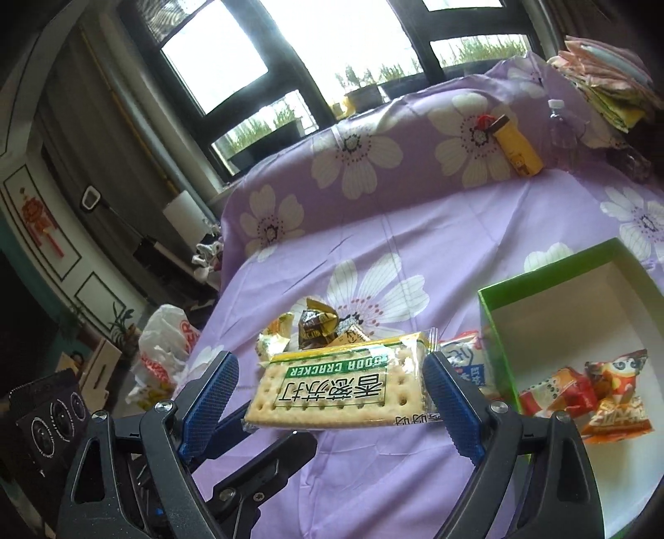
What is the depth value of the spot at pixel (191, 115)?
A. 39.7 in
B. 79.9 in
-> A. 39.7 in
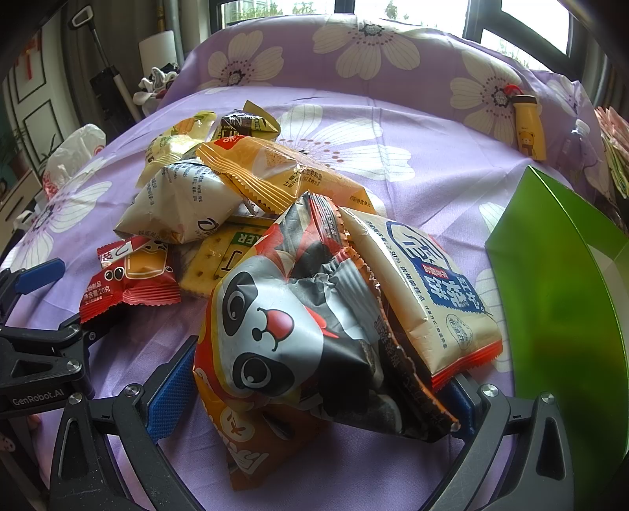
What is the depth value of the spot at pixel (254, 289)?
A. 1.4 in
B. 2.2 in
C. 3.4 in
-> B. 2.2 in
